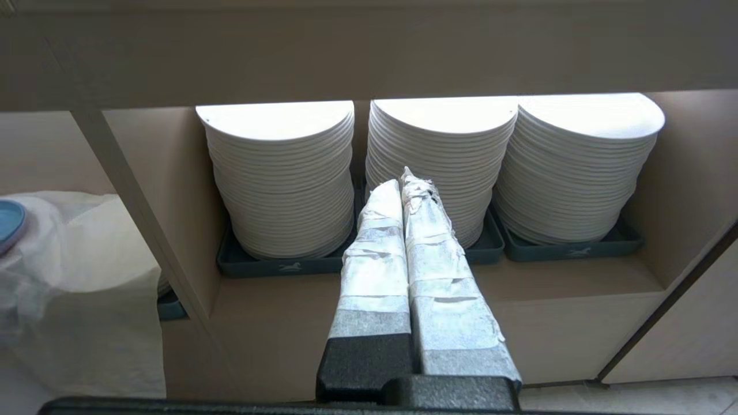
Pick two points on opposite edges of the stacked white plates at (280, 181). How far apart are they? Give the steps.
Real span ≈ 22.0 cm
Endpoints: (216, 183), (350, 179)
Span in the image = sqrt((350 - 216)^2 + (183 - 179)^2) = 134 px
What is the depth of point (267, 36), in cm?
31.7
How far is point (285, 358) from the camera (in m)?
0.70
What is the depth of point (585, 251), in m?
0.68
